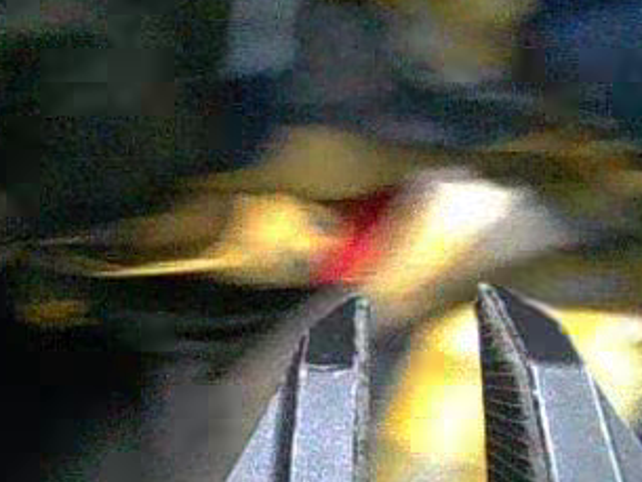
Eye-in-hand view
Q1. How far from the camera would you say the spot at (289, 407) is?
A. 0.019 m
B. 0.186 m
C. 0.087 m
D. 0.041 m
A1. C. 0.087 m

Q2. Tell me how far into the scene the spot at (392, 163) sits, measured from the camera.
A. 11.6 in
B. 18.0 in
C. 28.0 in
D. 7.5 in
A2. A. 11.6 in

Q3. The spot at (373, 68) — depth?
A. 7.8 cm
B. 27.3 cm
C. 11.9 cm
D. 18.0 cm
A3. B. 27.3 cm

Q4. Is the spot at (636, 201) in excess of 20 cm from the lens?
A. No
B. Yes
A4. B. Yes

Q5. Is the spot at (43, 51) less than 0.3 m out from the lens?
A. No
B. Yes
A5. B. Yes

